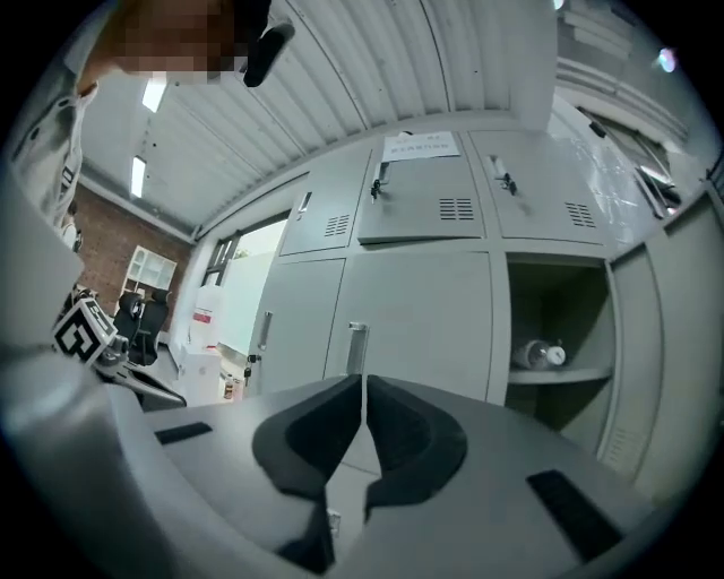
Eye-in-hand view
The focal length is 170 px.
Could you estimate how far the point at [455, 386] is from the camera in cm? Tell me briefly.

Close to 22.7 centimeters.

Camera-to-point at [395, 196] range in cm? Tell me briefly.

Around 37.0 centimeters.

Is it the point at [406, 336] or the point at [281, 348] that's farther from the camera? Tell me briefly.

That would be the point at [281, 348].

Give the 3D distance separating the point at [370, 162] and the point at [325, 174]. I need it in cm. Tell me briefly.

Around 18.9 centimeters, point to point.

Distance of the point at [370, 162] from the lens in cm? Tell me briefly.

Depth: 48.5 centimeters.

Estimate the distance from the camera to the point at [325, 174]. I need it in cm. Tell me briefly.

Maybe 56.8 centimeters.

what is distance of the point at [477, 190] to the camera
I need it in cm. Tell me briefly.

Approximately 30.4 centimeters.

